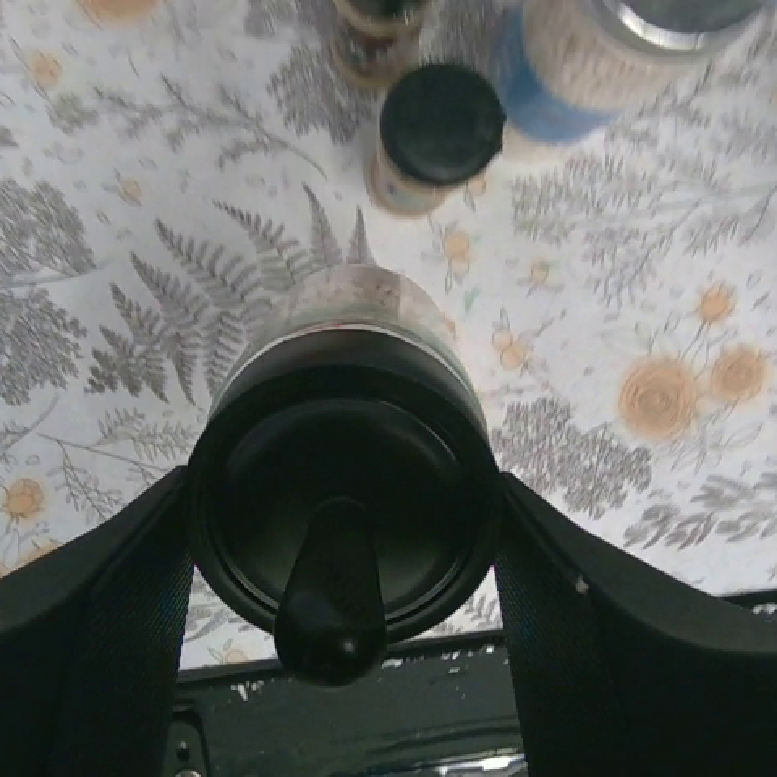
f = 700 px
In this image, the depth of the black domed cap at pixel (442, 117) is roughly 22.8 centimetres.
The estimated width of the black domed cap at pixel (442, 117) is 4.1 centimetres.
